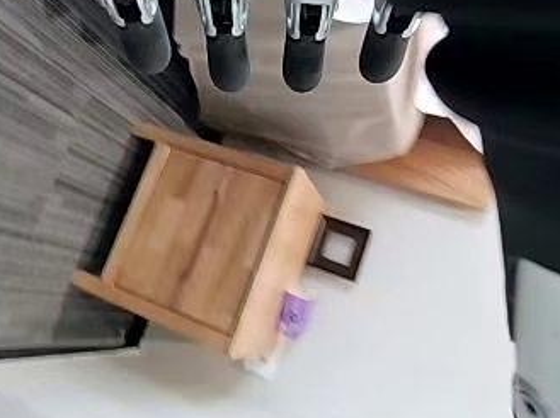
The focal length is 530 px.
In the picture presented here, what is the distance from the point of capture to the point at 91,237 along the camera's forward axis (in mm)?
1297

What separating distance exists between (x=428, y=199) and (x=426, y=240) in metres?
0.110

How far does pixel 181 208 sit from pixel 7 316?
0.415 m

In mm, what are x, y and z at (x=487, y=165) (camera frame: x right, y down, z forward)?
(36, -8, 92)

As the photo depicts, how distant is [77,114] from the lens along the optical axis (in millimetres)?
1122

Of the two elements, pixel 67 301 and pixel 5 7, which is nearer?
pixel 5 7

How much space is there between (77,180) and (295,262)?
1.757 feet

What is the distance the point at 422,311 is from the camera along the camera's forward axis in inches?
53.81

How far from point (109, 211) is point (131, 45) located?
119.1cm

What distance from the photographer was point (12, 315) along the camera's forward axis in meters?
1.154

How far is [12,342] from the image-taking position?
1.180m

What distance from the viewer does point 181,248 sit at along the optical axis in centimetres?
117.3

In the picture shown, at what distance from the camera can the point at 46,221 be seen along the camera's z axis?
1.150 meters

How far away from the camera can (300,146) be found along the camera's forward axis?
4.472ft

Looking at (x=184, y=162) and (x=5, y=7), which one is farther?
(x=184, y=162)

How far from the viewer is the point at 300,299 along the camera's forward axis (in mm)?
1371

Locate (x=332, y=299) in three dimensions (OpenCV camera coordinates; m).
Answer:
(0.141, 0.240, 1.423)

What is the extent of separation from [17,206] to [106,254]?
327mm

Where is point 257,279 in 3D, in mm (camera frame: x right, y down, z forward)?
(-46, 147, 1128)
